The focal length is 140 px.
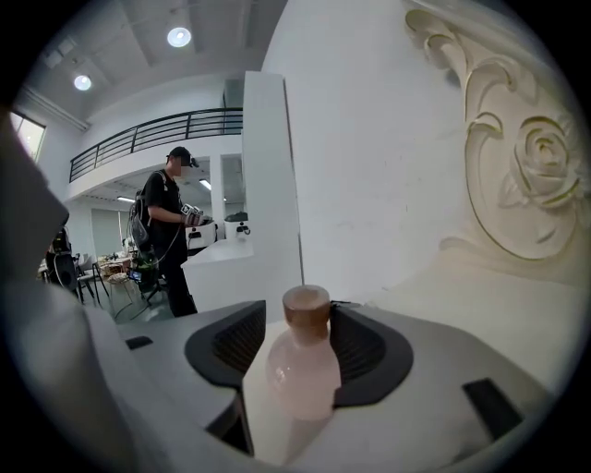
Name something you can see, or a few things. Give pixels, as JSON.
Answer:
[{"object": "brown cap", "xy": [307, 307]}]

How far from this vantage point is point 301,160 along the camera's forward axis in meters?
0.559

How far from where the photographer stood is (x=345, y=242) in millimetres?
352

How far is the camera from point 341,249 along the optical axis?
376 millimetres

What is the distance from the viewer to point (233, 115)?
7.679 ft

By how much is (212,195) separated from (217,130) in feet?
4.855

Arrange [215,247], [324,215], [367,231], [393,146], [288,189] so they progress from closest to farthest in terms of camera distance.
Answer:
[393,146]
[367,231]
[324,215]
[288,189]
[215,247]

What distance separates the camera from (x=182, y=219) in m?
0.848

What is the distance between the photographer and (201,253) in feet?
2.540

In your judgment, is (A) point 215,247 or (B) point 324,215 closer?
(B) point 324,215

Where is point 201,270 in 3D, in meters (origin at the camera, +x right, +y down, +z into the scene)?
(-0.449, 0.163, 0.569)

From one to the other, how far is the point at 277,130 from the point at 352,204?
62.0cm

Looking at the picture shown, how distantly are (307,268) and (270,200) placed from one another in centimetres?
37.7

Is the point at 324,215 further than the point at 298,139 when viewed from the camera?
No

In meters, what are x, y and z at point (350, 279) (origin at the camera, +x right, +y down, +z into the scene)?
(0.139, 0.116, 0.345)

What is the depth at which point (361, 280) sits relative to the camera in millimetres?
303

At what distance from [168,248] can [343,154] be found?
1.176 meters

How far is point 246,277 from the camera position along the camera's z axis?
64.3 cm
